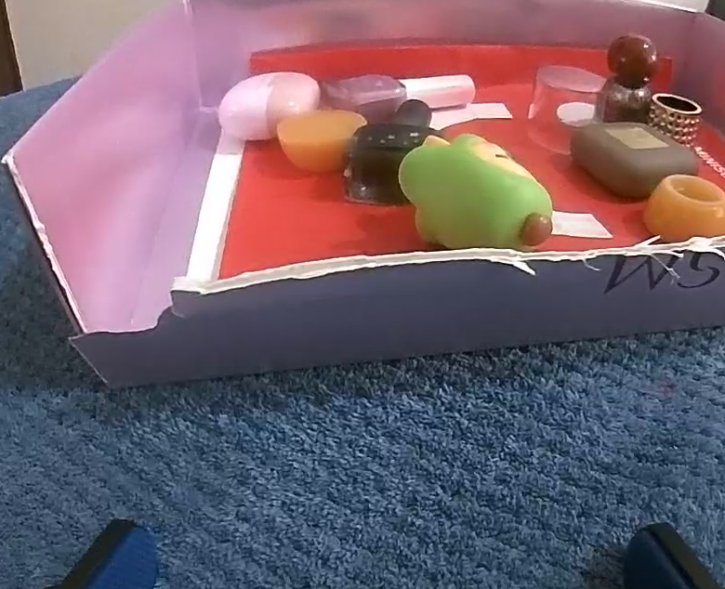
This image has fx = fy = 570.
In this image, the depth of the spot at <47, 370> is roughly 149 mm.
The spot at <168, 506> appears at a camera distance of 114 mm.
From the viewpoint of this photo, the spot at <46, 77> is 1225 mm away.
Of the two, the spot at <19, 566> and the spot at <219, 176>, the farther is the spot at <219, 176>.
Relative to the camera, the spot at <464, 284> sits at a depth of 122 mm.
From the look of it, the spot at <281, 81> is 259 mm from the camera.
